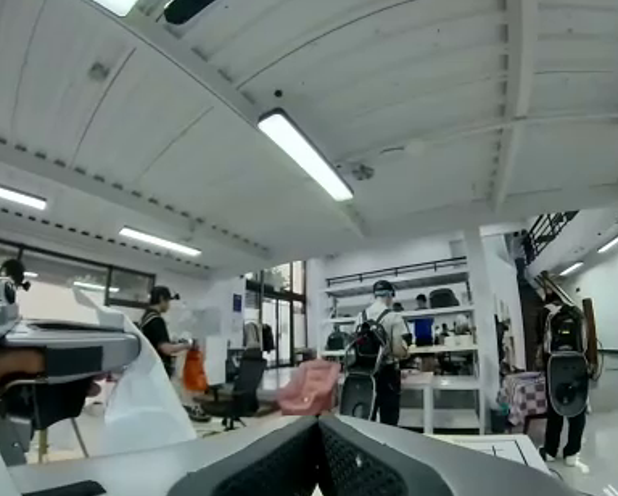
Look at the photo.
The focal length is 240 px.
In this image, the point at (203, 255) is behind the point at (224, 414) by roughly 2.61 m.
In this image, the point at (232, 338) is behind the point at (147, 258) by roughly 0.85 m.
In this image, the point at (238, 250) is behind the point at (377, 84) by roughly 2.40 m.
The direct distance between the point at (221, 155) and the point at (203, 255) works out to 2.89 m.
